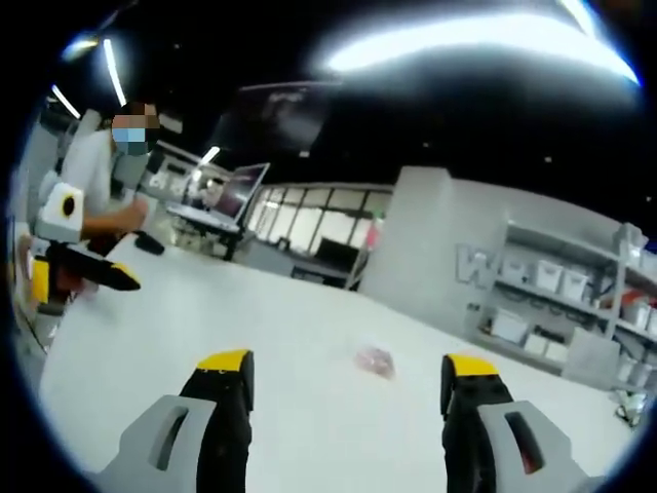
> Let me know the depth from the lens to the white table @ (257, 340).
11.7 inches.
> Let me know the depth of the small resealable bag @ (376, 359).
13.9 inches.
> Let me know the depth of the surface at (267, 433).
5.2 inches.
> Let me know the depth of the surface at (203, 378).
2.6 inches.
